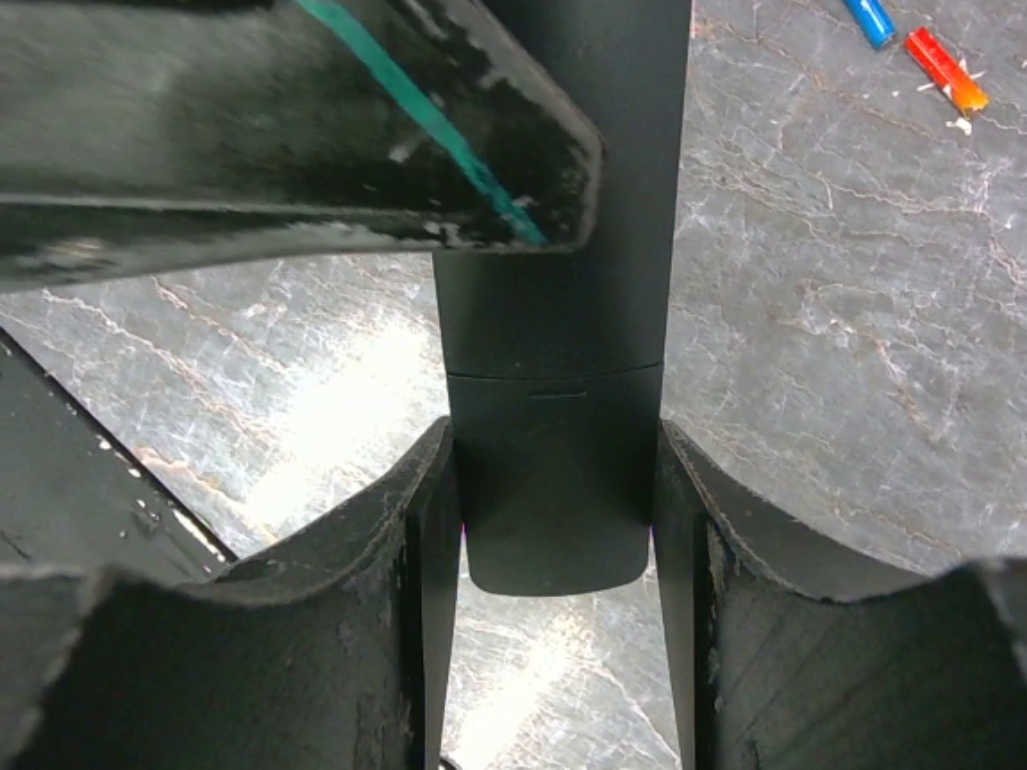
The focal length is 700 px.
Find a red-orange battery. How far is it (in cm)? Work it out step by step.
Pixel: (933, 58)
Endpoints: (911, 33), (980, 110)
Size in pixels = √((980 − 911)² + (110 − 33)²) = 103 px
True size ≈ 4.4 cm
Distance = focal length × true size ÷ size in pixels = 700 × 4.4 ÷ 103 = 29.9 cm
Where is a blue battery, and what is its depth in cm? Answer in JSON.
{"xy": [877, 25], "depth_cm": 29.3}
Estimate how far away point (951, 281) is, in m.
0.29
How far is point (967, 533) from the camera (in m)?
0.29
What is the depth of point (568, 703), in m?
0.29
